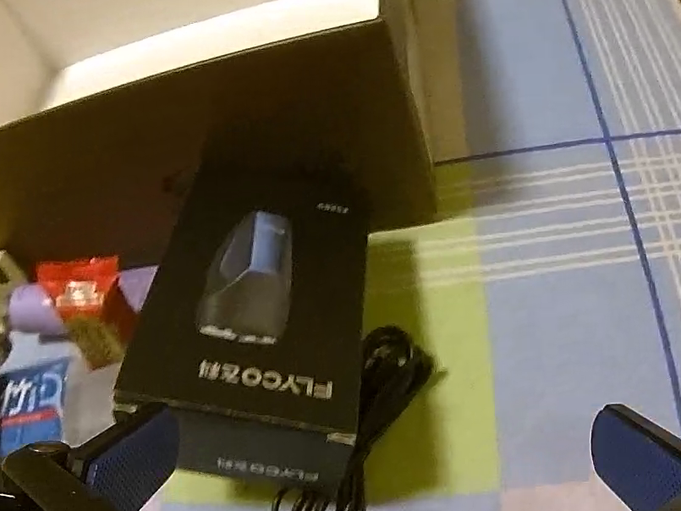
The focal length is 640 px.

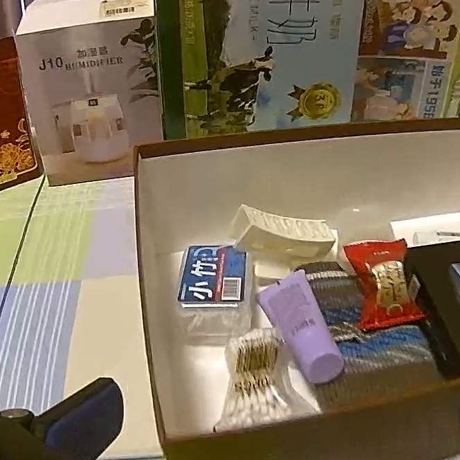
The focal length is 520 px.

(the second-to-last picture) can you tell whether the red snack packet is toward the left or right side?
left
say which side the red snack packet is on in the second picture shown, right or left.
right
